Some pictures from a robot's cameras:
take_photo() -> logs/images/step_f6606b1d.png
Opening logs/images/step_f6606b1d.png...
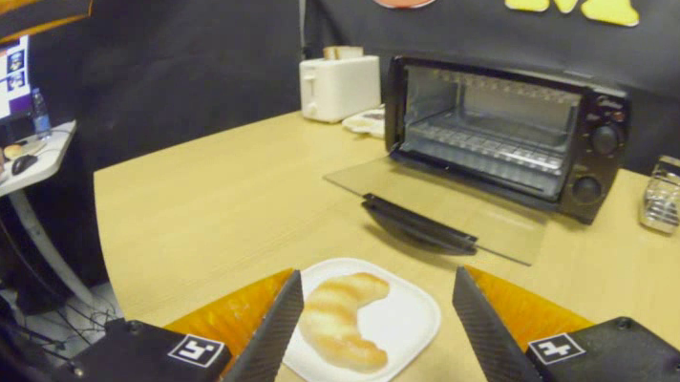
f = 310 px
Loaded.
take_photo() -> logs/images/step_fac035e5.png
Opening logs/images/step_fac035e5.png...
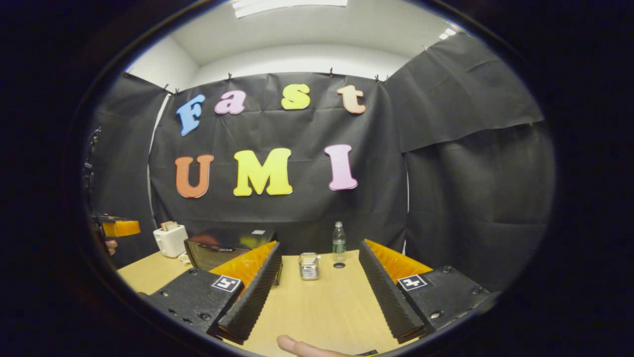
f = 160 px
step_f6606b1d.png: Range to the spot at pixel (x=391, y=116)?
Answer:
About 18.9 in from the camera.
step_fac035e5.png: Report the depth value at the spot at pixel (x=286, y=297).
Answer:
About 15.7 in.
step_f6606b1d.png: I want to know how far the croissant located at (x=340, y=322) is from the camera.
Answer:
It's roughly 8.4 in from the lens.
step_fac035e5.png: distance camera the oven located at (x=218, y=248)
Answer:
It's roughly 16.8 in from the lens.
